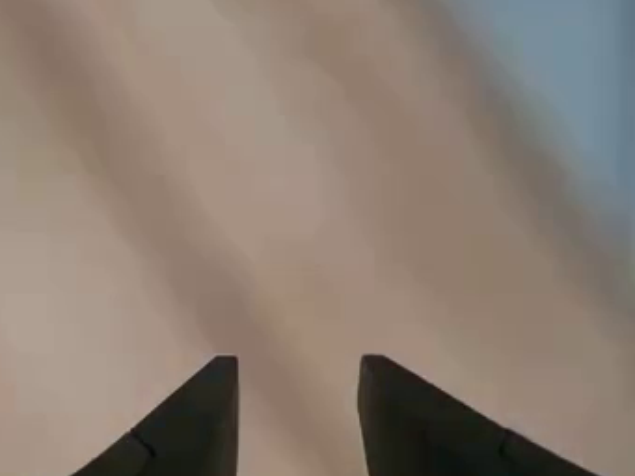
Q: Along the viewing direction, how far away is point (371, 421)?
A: I'd say 9.8 centimetres.
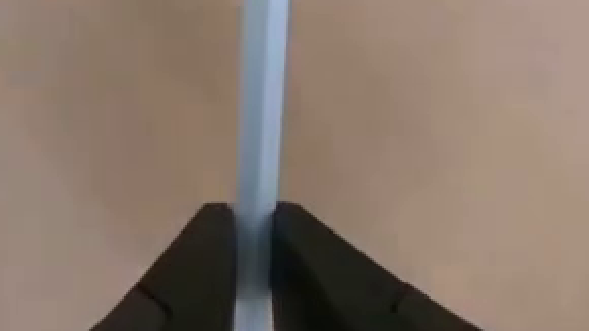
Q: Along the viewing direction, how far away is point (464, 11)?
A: I'd say 12.9 centimetres.
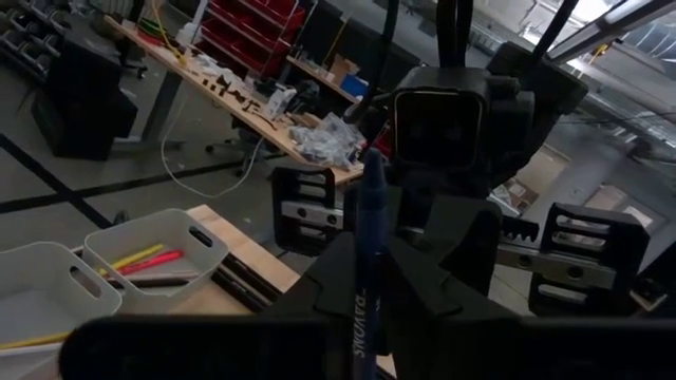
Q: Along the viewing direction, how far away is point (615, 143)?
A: I'd say 410.4 centimetres.
